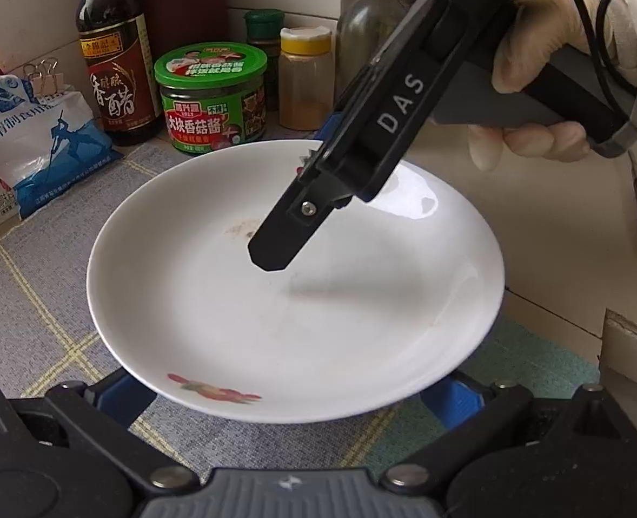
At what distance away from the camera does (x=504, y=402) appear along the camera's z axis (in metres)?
0.086

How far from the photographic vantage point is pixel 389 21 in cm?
28.7

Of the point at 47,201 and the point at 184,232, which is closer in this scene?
the point at 184,232

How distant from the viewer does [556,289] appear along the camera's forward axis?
0.256 m

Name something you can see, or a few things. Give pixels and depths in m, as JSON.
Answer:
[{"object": "plate", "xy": [295, 310], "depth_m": 0.168}]

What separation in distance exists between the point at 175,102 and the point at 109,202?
10.3 cm

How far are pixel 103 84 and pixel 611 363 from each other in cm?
51.4

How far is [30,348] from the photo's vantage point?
0.672 feet

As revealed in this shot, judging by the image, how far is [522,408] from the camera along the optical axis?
8.3cm

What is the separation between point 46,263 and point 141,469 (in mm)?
263

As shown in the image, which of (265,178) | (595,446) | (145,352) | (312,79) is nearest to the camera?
(595,446)

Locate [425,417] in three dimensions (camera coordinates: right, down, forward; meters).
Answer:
(0.055, 0.079, 0.187)

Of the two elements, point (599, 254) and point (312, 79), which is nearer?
point (599, 254)

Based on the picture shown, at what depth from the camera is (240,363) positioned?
5.75 inches

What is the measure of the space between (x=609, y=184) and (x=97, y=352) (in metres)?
0.503

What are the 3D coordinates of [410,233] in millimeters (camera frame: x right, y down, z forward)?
(44, -12, 189)

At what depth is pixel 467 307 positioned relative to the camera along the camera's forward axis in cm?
14.3

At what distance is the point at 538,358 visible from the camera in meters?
0.212
